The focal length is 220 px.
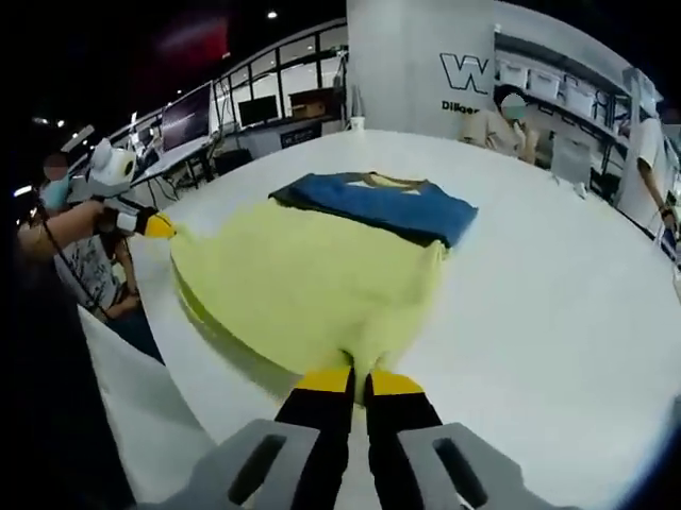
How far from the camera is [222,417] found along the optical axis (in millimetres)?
134

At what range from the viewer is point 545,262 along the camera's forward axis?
0.245 metres

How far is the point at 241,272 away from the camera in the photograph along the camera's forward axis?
0.817 ft

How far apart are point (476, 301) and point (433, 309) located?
2.04 inches

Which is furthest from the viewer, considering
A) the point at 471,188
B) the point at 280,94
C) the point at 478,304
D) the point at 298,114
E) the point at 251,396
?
the point at 280,94

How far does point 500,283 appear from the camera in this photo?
22.8 centimetres

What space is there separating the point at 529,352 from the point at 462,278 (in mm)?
116

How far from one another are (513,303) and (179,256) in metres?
0.411

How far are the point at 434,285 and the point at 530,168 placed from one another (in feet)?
2.842

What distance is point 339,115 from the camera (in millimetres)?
2242

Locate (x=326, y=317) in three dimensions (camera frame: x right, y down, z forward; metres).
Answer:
(-0.023, 0.047, 0.199)

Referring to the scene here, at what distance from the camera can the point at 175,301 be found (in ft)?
0.762

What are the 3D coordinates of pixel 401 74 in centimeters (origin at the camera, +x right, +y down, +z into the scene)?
(56.9, -217.5, 182.5)

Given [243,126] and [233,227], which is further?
[243,126]

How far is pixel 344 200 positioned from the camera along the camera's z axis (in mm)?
371

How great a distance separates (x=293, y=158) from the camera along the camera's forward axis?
2.185 feet

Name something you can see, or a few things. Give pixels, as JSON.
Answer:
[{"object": "white table", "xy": [553, 287]}]

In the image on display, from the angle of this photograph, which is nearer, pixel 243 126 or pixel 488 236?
pixel 488 236
